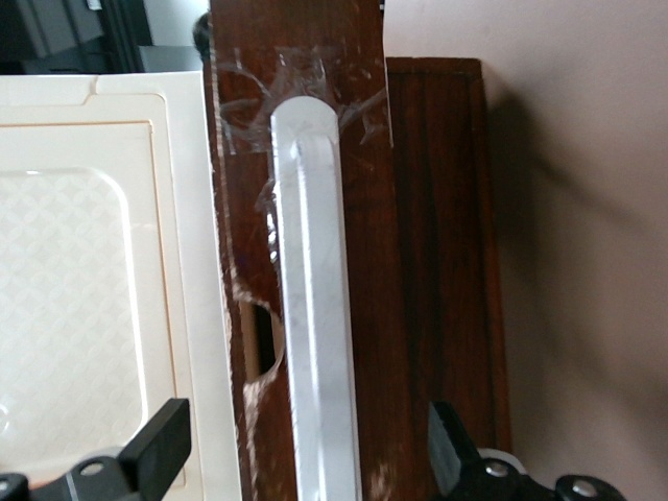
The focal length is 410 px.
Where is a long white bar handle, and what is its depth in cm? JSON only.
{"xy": [313, 303], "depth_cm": 16.1}
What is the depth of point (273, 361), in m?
0.182
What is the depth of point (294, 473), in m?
0.187
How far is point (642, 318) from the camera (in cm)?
19.2
